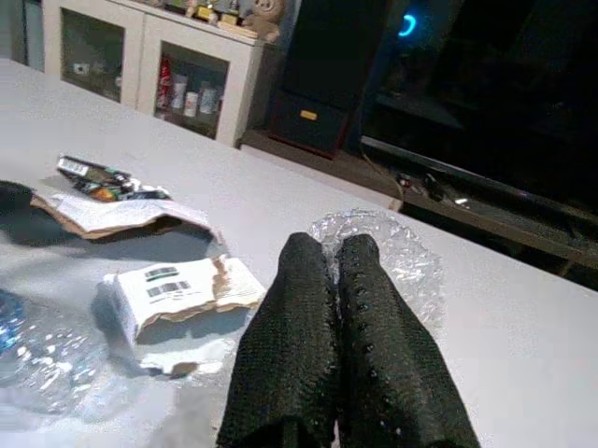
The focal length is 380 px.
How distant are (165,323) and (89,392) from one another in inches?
2.41

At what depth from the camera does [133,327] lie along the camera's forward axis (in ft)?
0.790

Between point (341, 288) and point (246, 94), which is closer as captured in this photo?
point (341, 288)

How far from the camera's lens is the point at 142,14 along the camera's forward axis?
112.8 centimetres

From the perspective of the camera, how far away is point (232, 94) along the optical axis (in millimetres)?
1142

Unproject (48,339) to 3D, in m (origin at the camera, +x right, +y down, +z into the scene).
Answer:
(-0.135, 0.065, 0.203)

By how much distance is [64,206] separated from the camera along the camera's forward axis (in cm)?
35.4

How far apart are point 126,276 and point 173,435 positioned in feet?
0.378

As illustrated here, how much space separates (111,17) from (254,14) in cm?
45.1

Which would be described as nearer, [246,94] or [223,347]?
[223,347]

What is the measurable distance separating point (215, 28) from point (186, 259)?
0.943 meters

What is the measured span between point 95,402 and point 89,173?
278mm

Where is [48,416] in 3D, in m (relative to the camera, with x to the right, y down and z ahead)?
(-0.133, 0.105, 0.202)

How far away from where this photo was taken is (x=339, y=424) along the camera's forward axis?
0.061 m

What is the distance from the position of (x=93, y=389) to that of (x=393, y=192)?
100.6 centimetres

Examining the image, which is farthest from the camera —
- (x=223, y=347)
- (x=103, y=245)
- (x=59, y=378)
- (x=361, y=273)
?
(x=103, y=245)

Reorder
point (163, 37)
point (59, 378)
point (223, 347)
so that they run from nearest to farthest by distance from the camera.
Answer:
point (59, 378), point (223, 347), point (163, 37)

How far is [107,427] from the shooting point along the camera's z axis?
0.672 ft

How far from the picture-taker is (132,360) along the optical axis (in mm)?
248

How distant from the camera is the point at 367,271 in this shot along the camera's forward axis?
78mm

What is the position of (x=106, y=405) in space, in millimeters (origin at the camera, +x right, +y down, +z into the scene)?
(-110, 106, 215)

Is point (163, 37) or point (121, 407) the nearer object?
point (121, 407)

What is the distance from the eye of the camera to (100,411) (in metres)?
0.212
